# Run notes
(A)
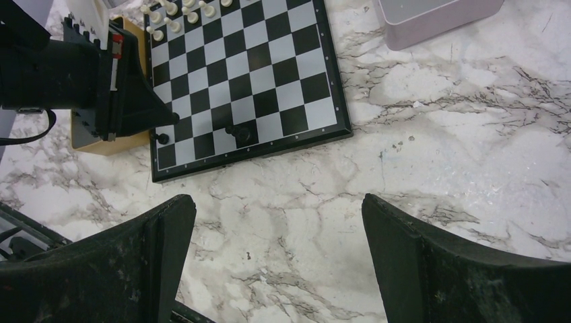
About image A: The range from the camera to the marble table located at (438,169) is 293 millimetres.
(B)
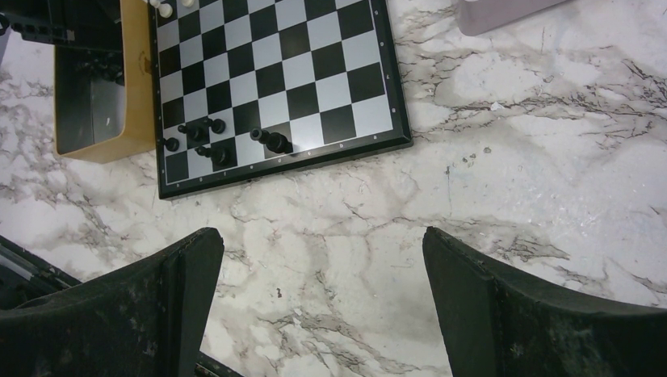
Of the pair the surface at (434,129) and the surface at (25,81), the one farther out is the surface at (25,81).
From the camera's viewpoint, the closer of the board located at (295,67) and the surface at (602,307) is the surface at (602,307).
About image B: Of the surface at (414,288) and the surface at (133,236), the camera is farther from the surface at (133,236).
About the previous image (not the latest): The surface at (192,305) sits 375 millimetres from the camera.
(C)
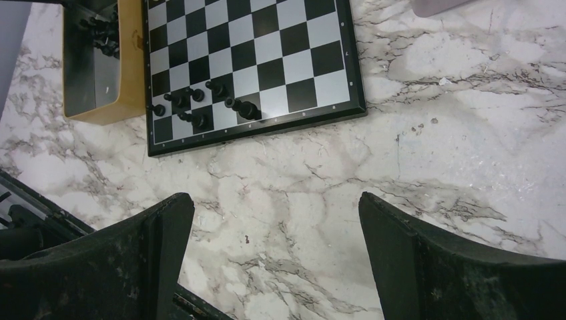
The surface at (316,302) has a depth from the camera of 296 millimetres.
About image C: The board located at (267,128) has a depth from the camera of 315 millimetres.
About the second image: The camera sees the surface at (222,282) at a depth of 367 millimetres.
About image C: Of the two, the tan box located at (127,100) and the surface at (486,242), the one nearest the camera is the surface at (486,242).
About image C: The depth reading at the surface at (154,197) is 391 millimetres.
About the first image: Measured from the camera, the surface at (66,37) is 257 millimetres away.
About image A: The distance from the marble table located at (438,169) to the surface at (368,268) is 125 millimetres.
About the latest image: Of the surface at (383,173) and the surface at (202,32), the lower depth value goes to the surface at (383,173).
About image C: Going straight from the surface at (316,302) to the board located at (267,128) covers 189 millimetres.
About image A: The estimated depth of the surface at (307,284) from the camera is 325 millimetres.
